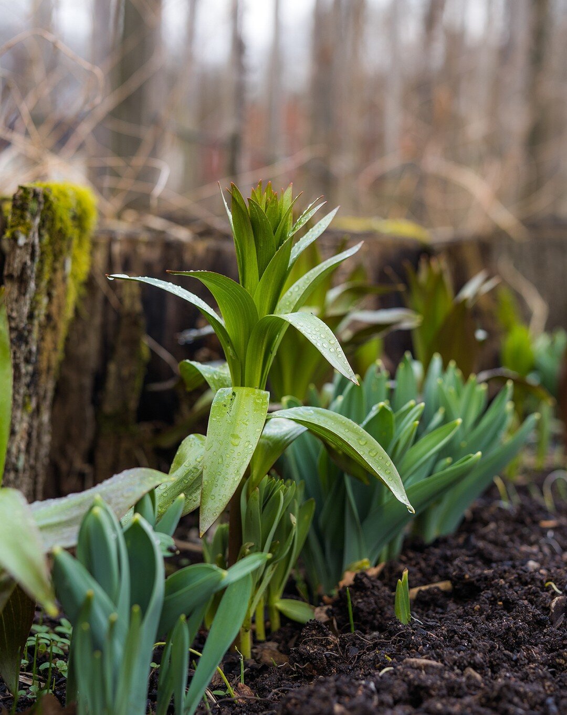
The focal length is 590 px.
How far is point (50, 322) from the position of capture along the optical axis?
1.77m

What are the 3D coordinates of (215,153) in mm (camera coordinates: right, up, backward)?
(-658, 1976, -5711)

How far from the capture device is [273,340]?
1.19m

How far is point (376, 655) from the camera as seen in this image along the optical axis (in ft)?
3.50

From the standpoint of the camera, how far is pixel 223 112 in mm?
6809

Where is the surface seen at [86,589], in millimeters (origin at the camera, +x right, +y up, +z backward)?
(-262, -310, -786)

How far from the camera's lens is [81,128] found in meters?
2.48

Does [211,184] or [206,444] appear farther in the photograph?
[211,184]

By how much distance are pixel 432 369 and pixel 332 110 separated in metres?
3.95

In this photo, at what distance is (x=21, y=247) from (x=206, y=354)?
2.73ft

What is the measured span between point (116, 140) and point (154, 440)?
2176 millimetres

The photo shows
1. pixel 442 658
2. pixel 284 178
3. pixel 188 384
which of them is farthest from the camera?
pixel 284 178

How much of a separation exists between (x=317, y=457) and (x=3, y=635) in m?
0.77

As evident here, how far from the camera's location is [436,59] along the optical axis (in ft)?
19.8

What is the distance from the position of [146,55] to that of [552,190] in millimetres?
4762

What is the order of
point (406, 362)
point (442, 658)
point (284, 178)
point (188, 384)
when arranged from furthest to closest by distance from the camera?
point (284, 178) → point (406, 362) → point (188, 384) → point (442, 658)

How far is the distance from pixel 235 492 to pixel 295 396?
2.45 ft

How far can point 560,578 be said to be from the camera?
134cm

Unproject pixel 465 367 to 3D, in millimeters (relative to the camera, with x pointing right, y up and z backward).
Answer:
(712, -41, -2303)

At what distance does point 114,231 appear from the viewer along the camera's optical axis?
88.8 inches

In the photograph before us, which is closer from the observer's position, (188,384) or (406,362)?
(188,384)

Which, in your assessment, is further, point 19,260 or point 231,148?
point 231,148

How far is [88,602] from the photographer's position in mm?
762
